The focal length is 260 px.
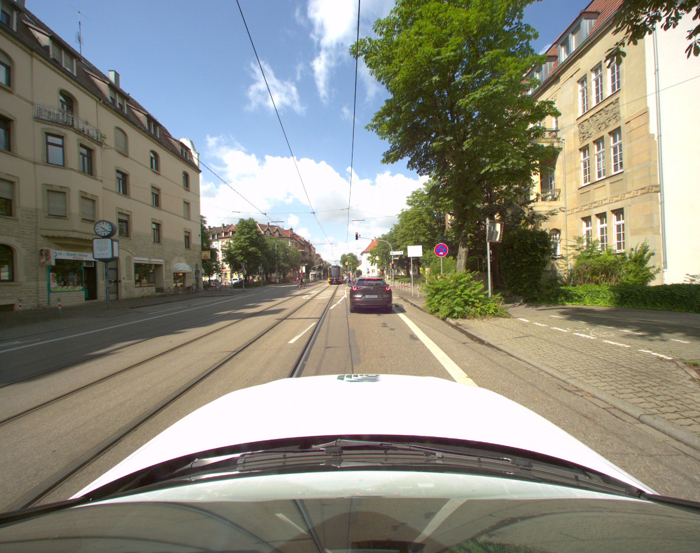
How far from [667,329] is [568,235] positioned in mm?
12523

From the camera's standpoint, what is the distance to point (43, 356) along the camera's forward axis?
5.77 m

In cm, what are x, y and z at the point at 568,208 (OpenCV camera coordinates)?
(1322, -405, 1624)

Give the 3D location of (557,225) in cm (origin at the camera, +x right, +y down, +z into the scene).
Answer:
(1266, -303, 1634)

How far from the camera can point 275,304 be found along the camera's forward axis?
49.9 feet

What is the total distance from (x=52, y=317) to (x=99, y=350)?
1064cm

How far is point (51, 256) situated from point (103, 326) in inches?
386

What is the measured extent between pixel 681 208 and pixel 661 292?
218 inches

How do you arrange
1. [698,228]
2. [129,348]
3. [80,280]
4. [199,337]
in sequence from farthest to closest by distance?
[80,280] → [698,228] → [199,337] → [129,348]

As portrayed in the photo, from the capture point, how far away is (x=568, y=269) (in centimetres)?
1509

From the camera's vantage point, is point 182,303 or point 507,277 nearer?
point 507,277

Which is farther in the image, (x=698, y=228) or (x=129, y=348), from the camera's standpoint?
(x=698, y=228)

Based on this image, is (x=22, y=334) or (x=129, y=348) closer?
(x=129, y=348)

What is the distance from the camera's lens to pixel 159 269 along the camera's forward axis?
2595cm

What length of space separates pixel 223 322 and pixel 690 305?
16556 mm

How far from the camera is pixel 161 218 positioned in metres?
26.2

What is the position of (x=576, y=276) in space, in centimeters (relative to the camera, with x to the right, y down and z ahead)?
(1137, 8, 1345)

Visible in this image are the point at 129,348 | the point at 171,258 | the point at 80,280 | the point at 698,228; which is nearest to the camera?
the point at 129,348

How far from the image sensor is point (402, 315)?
10238 millimetres

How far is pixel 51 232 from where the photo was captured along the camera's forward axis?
15816 millimetres

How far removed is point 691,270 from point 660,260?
1.56 metres

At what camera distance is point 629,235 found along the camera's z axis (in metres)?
12.8

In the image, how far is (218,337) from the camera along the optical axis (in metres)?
6.94
